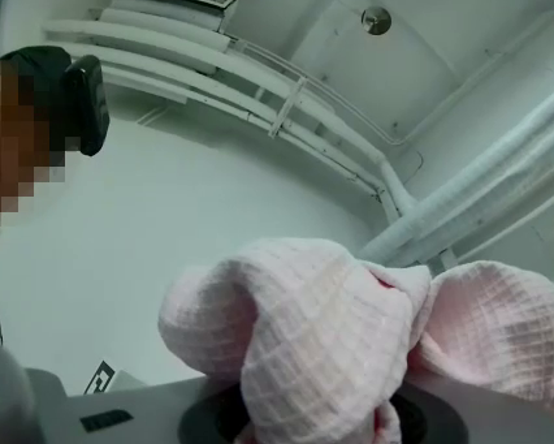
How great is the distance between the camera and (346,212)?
1612 mm

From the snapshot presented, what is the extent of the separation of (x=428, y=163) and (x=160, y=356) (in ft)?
6.438

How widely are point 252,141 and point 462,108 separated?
1773 mm

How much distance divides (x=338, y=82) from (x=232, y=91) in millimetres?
971

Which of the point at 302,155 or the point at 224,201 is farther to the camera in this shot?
the point at 302,155

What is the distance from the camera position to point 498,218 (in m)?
0.724

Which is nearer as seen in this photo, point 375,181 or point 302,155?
point 375,181

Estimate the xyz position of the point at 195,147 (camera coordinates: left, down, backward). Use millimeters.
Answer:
(546, -494, -1314)

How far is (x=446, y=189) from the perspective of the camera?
68.9 cm

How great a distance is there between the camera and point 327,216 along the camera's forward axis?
4.742ft

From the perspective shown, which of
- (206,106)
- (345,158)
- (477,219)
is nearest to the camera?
(477,219)

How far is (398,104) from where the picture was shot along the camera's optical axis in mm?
1555

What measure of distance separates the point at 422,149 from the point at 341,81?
0.920 meters

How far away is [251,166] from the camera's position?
4.725 ft

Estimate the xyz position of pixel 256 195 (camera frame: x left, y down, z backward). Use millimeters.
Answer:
(126, -162, -1260)

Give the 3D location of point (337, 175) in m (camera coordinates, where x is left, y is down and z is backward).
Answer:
(-0.610, -0.502, -1.994)

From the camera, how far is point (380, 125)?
174.1cm

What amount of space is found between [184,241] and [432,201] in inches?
45.17

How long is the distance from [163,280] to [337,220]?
1.196 meters

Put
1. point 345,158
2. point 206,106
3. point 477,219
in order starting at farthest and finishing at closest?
point 206,106
point 345,158
point 477,219

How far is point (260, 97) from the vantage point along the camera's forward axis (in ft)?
4.100

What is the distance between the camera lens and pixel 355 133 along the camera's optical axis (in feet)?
4.267
